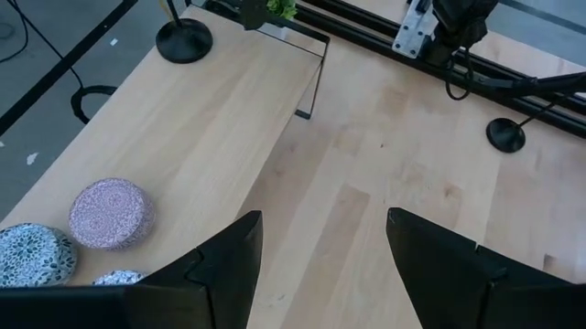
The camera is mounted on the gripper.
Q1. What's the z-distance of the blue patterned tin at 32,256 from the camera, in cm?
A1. Estimated at 23.3 centimeters.

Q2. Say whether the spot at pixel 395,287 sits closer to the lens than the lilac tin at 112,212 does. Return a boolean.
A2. false

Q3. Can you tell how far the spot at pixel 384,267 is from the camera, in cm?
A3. Roughly 43.3 centimeters.

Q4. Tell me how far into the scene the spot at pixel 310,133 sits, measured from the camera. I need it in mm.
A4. 508 millimeters.

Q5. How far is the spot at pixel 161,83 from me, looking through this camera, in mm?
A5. I'd estimate 351 millimeters.

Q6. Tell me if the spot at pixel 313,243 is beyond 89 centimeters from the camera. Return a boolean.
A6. false

